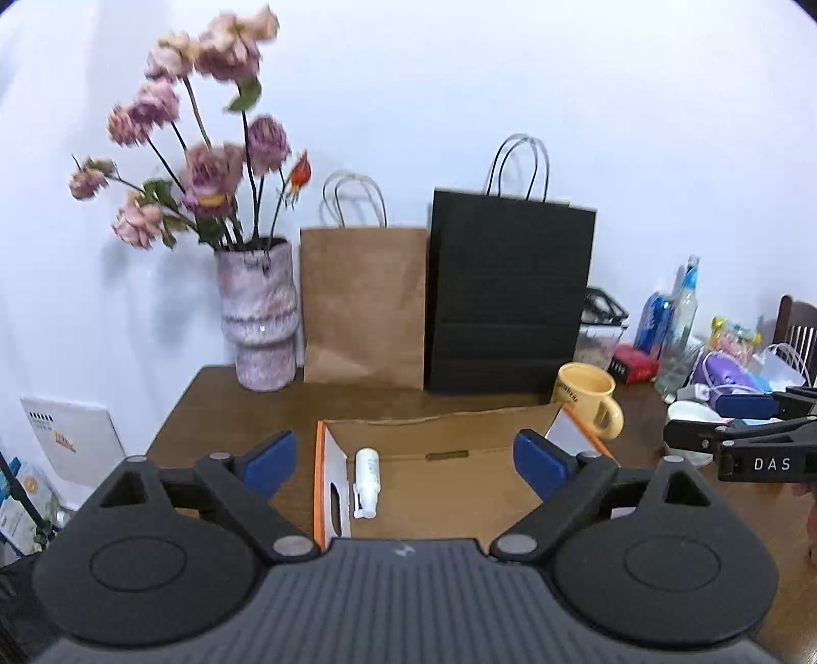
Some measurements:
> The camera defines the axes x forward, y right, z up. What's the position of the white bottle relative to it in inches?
(17.5, -1.9, -5.7)
